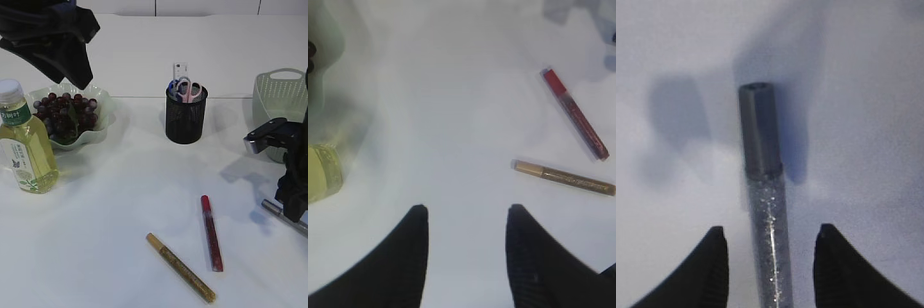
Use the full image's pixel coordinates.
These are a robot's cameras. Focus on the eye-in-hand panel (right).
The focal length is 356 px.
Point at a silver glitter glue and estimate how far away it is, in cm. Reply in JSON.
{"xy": [764, 182], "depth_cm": 12.7}
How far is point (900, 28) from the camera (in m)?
0.113
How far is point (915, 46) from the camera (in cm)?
11.5
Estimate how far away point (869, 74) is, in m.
0.119
